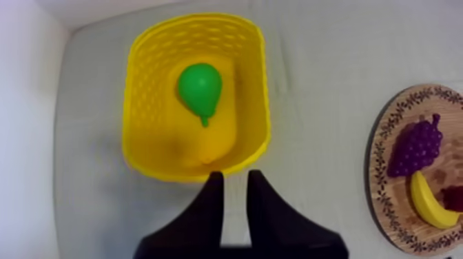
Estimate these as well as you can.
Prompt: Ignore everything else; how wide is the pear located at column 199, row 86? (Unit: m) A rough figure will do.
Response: 0.07 m.

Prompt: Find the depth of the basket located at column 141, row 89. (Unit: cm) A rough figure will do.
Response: 38 cm.

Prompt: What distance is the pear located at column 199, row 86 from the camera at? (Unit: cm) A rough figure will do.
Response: 38 cm.

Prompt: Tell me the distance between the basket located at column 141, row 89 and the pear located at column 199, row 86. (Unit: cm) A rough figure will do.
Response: 9 cm.

